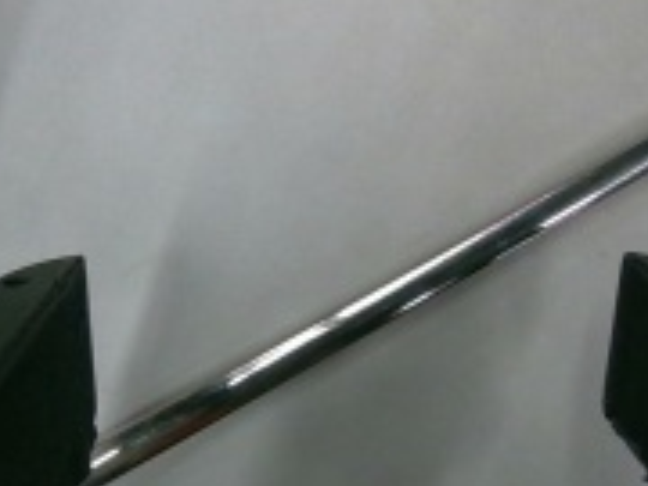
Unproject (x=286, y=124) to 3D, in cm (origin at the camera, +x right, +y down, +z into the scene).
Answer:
(-0.6, -1.8, 12.2)

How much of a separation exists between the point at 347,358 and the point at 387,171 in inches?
1.17

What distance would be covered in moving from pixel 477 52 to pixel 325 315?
0.154 ft

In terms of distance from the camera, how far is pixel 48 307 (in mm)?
82

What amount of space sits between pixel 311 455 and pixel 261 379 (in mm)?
14

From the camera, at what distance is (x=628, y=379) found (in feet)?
0.313

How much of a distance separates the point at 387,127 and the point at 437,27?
0.017 m

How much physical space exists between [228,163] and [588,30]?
0.059 metres

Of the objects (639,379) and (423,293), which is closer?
(639,379)

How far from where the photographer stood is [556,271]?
0.403 feet

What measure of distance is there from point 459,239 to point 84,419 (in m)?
0.062

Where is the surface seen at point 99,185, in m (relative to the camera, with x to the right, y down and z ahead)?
(-0.036, -0.009, 0.122)

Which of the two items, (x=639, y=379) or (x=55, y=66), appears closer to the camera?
(x=639, y=379)

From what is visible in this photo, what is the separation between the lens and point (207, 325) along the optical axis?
122 mm

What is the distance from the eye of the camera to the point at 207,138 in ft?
0.400

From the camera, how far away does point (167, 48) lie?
4.78 inches

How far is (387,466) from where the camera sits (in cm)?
12.3

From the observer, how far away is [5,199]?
12.2 cm

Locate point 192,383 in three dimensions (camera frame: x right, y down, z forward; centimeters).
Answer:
(-2.1, 2.2, 12.3)

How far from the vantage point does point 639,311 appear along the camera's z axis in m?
0.093
